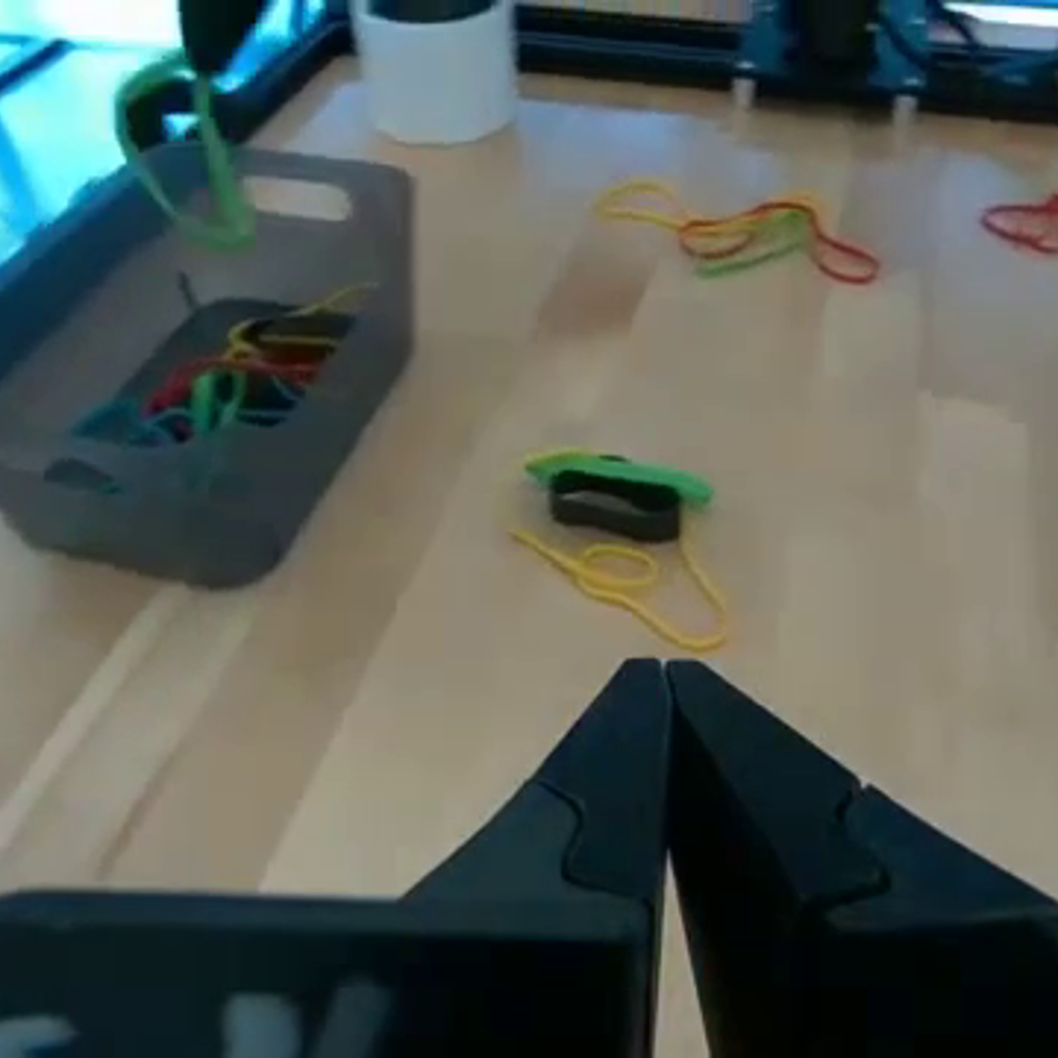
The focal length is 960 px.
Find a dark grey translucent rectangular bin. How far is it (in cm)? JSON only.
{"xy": [63, 339], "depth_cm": 41.4}
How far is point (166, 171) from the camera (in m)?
0.45
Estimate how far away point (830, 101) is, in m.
0.64
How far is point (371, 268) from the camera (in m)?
0.46
